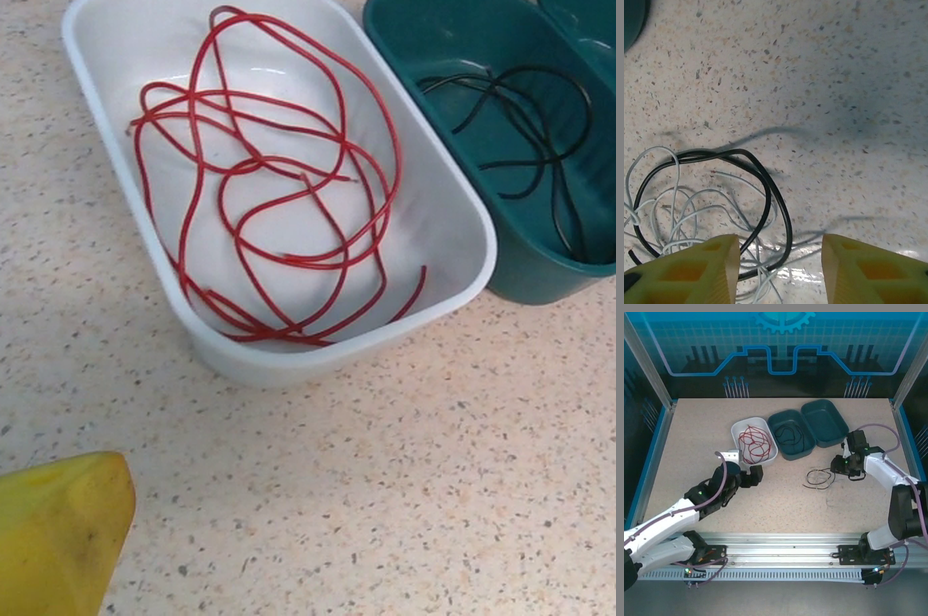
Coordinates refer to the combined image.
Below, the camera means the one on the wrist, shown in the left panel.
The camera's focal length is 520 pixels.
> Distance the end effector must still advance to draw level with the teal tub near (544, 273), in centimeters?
19.4 centimeters in the pointing direction.
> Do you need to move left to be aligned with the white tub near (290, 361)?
yes
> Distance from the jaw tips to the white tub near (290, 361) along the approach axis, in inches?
Approximately 4.0 inches.
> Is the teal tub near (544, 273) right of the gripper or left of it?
Right, I think.
